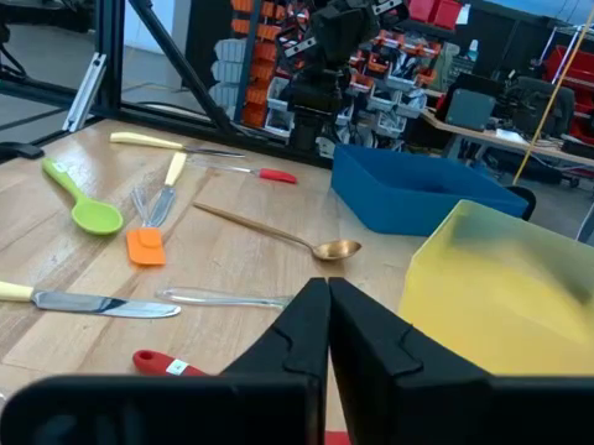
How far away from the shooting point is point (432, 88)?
2.367 metres

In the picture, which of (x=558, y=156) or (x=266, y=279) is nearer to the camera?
(x=266, y=279)

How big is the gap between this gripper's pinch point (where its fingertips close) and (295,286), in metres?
0.286

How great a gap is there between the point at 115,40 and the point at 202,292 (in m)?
0.531

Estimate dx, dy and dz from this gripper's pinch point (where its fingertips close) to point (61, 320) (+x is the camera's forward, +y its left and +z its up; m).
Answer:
(0.174, 0.179, -0.053)

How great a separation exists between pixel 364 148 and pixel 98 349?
53.5cm

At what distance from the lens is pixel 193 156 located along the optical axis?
64.1 centimetres

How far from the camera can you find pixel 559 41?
4365 mm

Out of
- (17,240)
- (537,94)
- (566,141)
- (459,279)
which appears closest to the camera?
(17,240)

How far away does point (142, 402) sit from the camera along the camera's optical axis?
0.112 feet

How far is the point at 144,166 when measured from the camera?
0.559 metres

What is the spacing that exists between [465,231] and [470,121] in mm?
1918

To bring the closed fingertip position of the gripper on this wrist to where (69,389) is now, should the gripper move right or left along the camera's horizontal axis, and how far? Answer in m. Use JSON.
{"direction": "left", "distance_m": 0.028}

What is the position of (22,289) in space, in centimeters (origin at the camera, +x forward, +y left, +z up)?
(29.2, 20.6, -5.1)

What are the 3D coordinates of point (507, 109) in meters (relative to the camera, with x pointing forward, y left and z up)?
(2.603, -1.365, 0.734)

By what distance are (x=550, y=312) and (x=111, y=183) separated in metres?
0.543

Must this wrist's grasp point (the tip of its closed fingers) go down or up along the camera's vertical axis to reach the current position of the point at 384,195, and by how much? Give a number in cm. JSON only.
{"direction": "up", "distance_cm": 5.4}

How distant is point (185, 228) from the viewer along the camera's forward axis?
440mm

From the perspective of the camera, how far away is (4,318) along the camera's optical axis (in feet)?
0.894

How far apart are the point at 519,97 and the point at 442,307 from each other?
9.410 feet

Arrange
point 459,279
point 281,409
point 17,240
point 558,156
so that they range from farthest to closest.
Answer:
point 558,156 → point 459,279 → point 17,240 → point 281,409

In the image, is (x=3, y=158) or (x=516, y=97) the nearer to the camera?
(x=3, y=158)

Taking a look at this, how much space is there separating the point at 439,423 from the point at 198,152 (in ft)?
2.156

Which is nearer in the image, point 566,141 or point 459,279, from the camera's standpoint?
point 459,279

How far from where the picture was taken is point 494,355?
12.87 inches

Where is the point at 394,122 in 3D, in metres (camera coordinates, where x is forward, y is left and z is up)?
(2.275, -0.549, 0.565)

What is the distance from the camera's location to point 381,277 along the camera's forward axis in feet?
1.459
